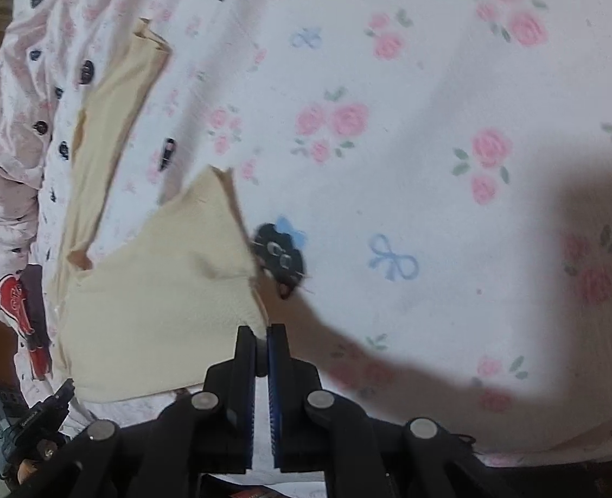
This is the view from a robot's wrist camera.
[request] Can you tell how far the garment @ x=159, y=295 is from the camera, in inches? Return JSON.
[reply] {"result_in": 8.0}
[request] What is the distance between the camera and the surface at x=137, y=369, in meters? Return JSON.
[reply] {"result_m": 0.235}
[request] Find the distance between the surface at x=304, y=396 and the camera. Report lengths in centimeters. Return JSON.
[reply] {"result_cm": 8.3}
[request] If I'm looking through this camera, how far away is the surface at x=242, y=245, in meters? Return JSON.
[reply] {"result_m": 0.158}
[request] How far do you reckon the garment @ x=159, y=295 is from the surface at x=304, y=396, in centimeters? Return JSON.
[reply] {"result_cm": 15.4}
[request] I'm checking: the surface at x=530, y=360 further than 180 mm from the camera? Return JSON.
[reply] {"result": false}
